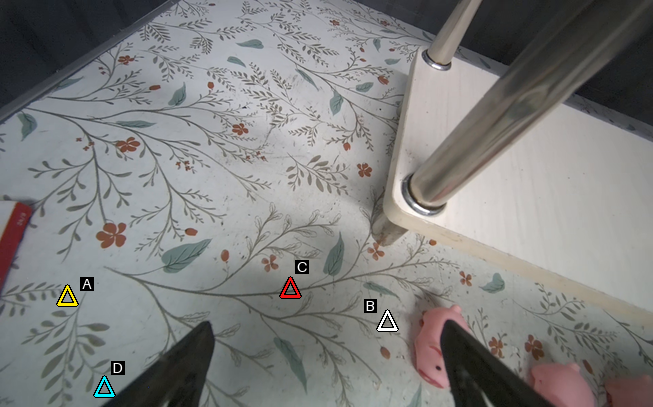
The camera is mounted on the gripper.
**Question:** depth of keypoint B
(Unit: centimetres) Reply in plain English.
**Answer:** The camera depth at keypoint B is 17.2 centimeters.

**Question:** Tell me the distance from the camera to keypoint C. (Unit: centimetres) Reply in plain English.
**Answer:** The camera sees keypoint C at a depth of 16.8 centimeters.

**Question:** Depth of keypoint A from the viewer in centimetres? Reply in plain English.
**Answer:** The camera depth at keypoint A is 14.0 centimeters.

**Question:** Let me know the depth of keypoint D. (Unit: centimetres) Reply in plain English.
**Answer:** The camera's distance to keypoint D comes out to 12.6 centimeters.

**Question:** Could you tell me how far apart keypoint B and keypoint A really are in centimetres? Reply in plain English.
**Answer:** distance from keypoint B to keypoint A is roughly 20.9 centimeters

